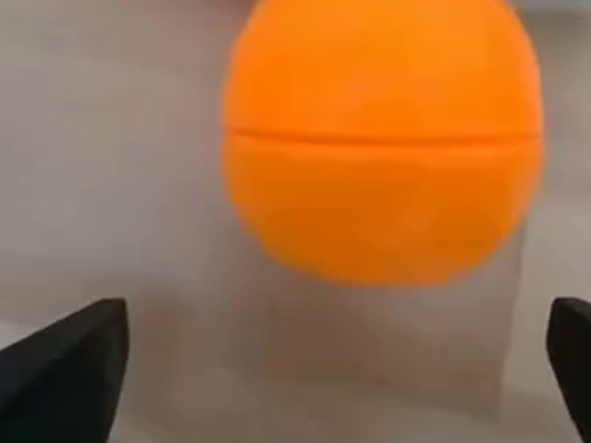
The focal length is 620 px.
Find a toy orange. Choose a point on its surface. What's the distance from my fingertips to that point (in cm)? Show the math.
Where the fingertips would meet: pixel (351, 323), depth ≈ 10.9 cm
Toy orange: pixel (385, 114), depth ≈ 8.9 cm
Forward = object depth - fingertip depth = 8.9 - 10.9 = -2.0 cm
Right of the fingertips ≈ 0.3 cm
Down from the fingertips ≈ -3.3 cm
Distance = √(forward² + right² + down²) = √((-2.0)² + 0.3² + (-3.3)²) = 3.9 cm
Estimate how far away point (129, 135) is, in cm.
13.3
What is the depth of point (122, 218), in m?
0.13
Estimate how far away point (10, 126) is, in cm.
13.3
